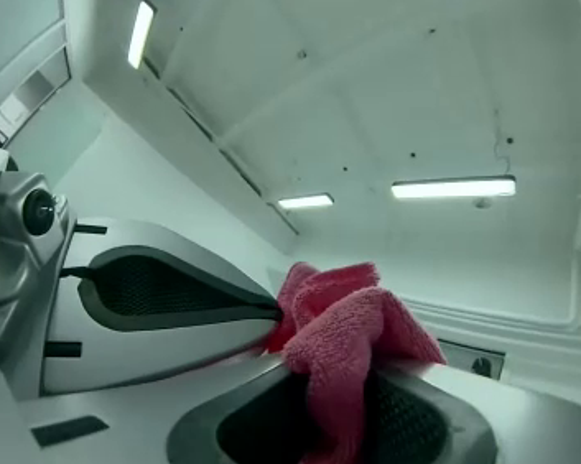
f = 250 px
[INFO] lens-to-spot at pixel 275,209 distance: 5.39 meters
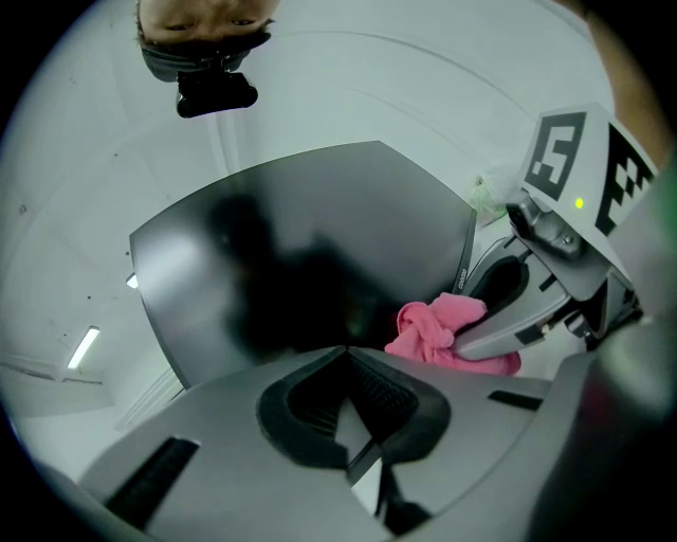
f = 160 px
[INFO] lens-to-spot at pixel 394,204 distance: 0.25 meters
